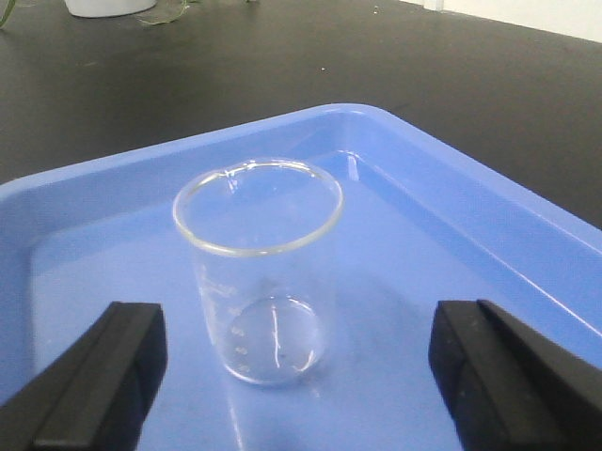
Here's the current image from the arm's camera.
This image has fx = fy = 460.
Query: Which is nearer to the camera, would you say: the surface at (212, 36) or the surface at (571, 203)?
Result: the surface at (571, 203)
Query: I'd like the distance from the camera to the surface at (424, 213). A rough figure will do.
Result: 0.27 m
Query: Which is nearer to the camera, would you say: the surface at (118, 14) or the surface at (39, 298)?
Result: the surface at (39, 298)
Query: Find the depth of the surface at (469, 435). A rough figure will do.
Result: 0.09 m
Query: Determine the distance from the surface at (424, 213) to the surface at (118, 14). A rough figure will do.
Result: 0.66 m
Query: Can you tell how far the surface at (382, 92) is from the camera? A rough figure will do.
Result: 0.46 m
